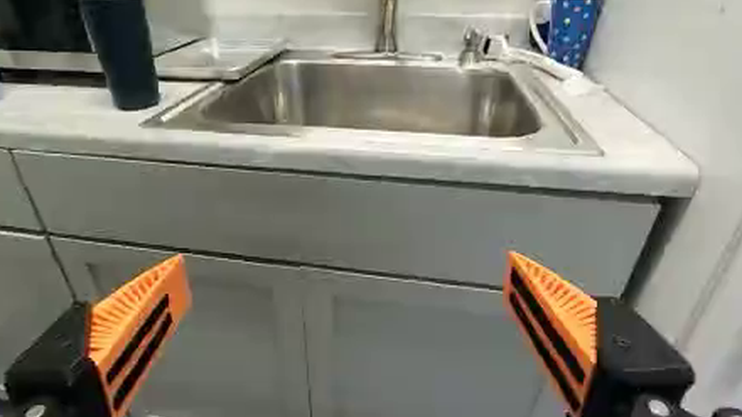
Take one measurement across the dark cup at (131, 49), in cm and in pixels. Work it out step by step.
Physical size ≈ 7.3 cm
Edge pixels: (99, 55), (150, 46)
Size in pixels = √((150 − 99)² + (55 − 46)²) = 52 px
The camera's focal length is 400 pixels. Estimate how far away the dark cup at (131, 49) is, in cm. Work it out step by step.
Depth = focal length × physical size / size in pixels = 400 × 7.3 / 52 = 56.2 cm
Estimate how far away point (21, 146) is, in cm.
59.5
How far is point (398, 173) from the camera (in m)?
0.502
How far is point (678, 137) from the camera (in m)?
0.484
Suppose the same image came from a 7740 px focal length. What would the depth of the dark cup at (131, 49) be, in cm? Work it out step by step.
Depth = focal length × physical size / size in pixels = 7740 × 7.3 / 52 = 1086.6 cm
